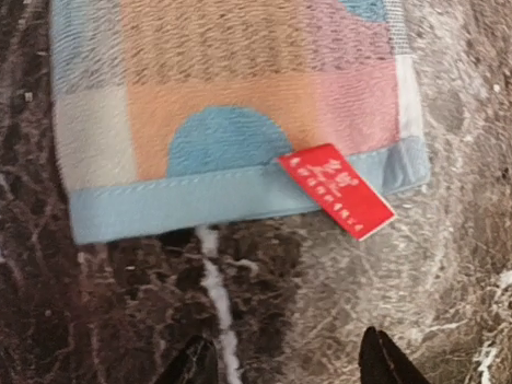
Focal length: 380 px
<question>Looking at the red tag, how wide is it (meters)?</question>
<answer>About 0.015 m</answer>
